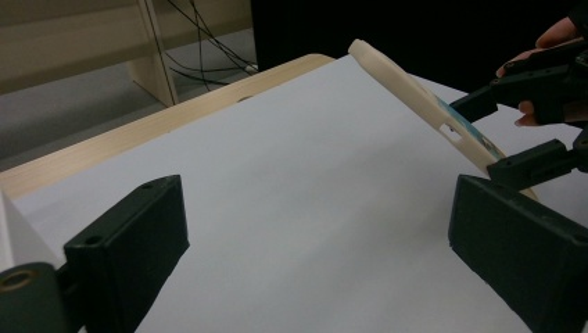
please estimate depth for the phone case seen at [423, 104]
Measure in centimeters.
Around 17.4 cm
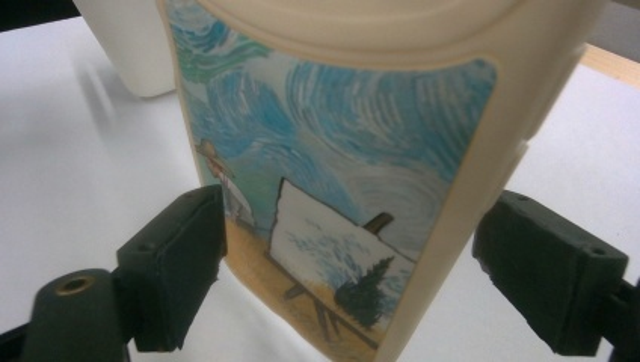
please estimate depth for the point at [56, 190]
Measure in centimeters.
Around 22.7 cm
